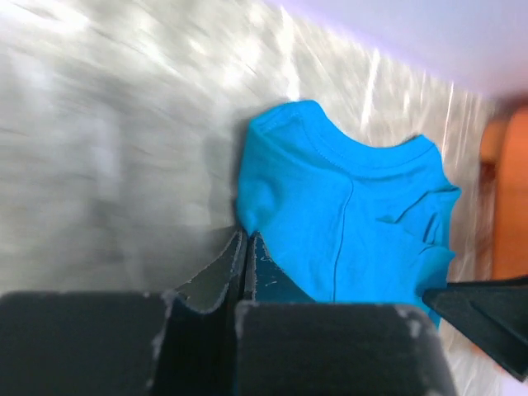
<question>Gripper aimed at the blue cloth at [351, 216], within 40 millimeters?</question>
<answer>no</answer>
<question>If the hand keeps moving straight where it points, how far until the fingertips are level with the blue cloth (mm)?</question>
<answer>To be level with the blue cloth, the gripper must still advance 45 millimeters.</answer>
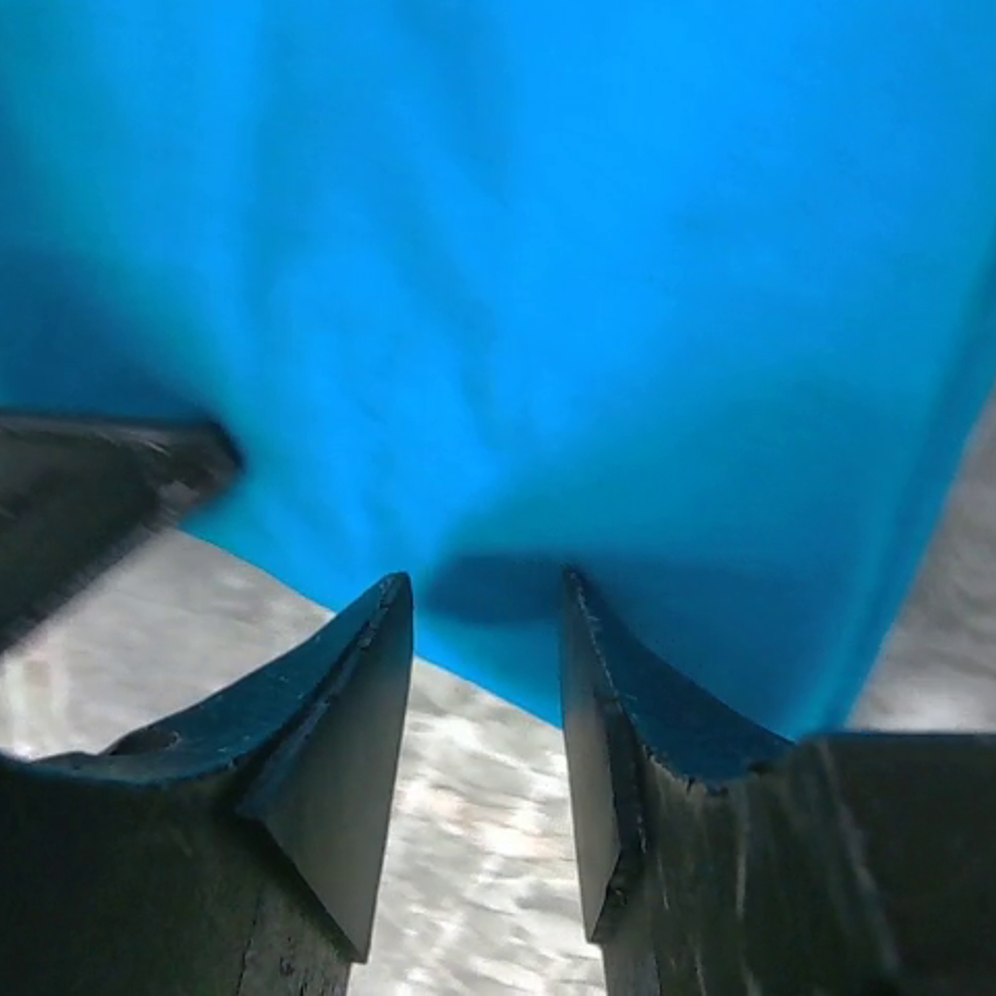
<question>Gripper aimed at the blue cloth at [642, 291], within 20 millimeters?</question>
<answer>no</answer>
<question>If the hand keeps moving straight where it points, how far until the fingertips are level with the blue cloth (mm)?</question>
<answer>To be level with the blue cloth, the gripper must still advance 28 millimeters.</answer>
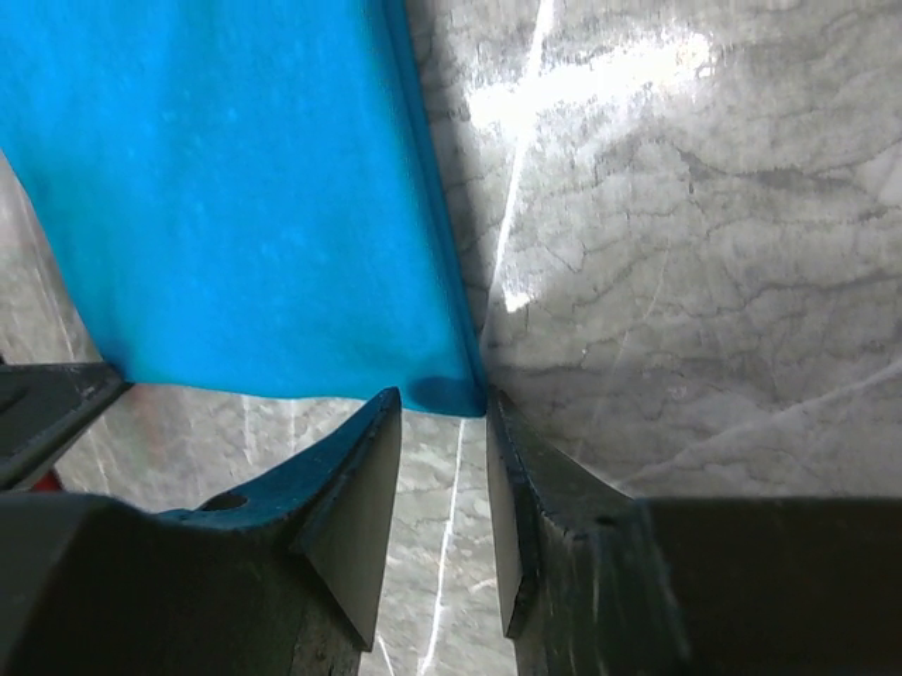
<question>If the hand keeps moving straight where it points, how far until the fingertips are level with the blue cloth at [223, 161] (mm)?</question>
<answer>To be level with the blue cloth, the gripper must still advance 67 millimeters.</answer>
